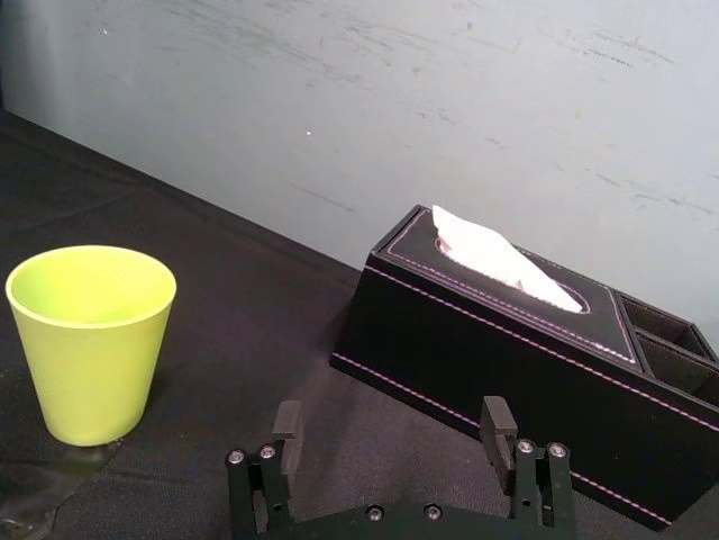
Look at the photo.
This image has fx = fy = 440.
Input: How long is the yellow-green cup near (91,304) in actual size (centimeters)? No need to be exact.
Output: Roughly 9 cm.
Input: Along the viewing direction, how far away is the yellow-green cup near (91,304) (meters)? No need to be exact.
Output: Roughly 0.22 m from the viewpoint.
